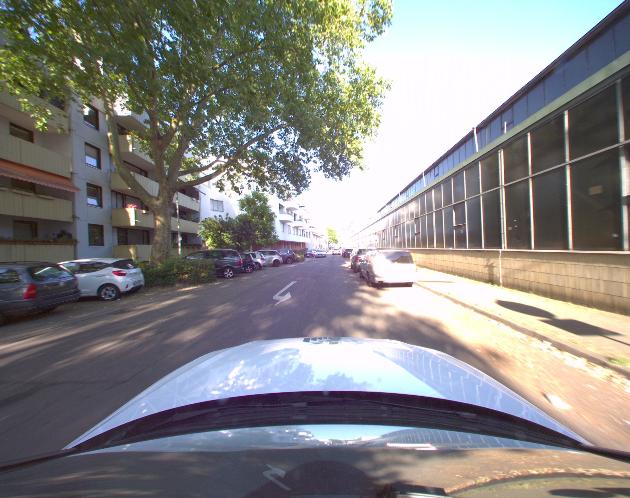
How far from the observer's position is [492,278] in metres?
7.72

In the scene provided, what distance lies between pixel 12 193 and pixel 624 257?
22.5m

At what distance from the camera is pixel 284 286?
30.9 ft

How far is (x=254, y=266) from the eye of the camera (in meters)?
17.3

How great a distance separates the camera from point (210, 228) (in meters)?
24.6

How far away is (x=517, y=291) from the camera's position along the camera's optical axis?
21.2ft

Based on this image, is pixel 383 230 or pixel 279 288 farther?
pixel 383 230

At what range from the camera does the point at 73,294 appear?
264 inches

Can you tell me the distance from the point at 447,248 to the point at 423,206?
12.2 ft

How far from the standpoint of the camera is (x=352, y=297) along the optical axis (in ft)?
23.1

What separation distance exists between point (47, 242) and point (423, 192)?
2171 cm

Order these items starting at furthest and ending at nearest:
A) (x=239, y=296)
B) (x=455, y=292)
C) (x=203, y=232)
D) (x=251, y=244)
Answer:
(x=251, y=244)
(x=203, y=232)
(x=239, y=296)
(x=455, y=292)

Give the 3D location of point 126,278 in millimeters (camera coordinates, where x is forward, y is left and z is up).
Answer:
(8629, 7052, -1115)

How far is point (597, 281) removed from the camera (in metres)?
4.62

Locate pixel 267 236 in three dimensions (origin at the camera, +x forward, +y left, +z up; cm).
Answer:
(3096, 684, 143)

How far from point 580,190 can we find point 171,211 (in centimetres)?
1503

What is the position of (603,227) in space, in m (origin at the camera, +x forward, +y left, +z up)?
(4.57, -5.51, 0.38)

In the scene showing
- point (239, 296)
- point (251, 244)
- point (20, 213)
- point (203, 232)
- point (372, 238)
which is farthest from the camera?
point (372, 238)

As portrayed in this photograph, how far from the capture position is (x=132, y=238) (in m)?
22.1

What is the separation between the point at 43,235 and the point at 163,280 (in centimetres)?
1108

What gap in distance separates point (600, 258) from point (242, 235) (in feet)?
88.2

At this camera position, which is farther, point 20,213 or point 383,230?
point 383,230

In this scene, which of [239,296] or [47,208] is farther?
[47,208]
